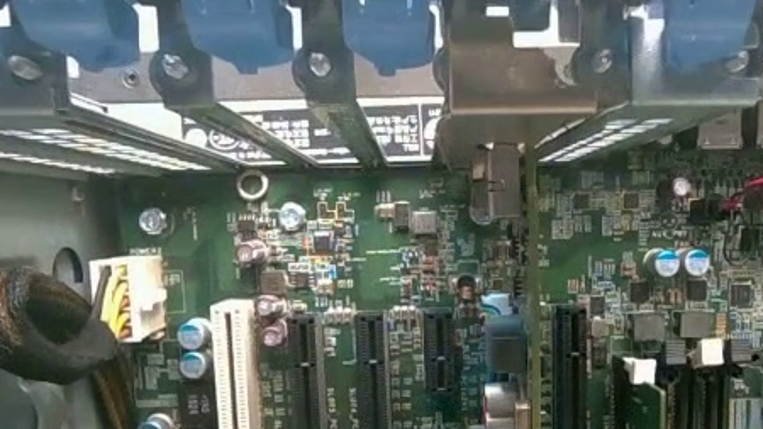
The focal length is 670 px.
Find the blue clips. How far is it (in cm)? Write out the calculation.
Location: (382, 12)
Endpoints: (343, 20), (434, 20)
Size in pixels = 434 - 343 = 91 px
Actual size ≈ 1.2 cm
Depth = focal length × actual size / size in pixels = 670 × 1.2 / 91 = 8.8 cm
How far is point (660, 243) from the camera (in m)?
0.216
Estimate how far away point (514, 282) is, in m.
0.215
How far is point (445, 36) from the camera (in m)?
0.100
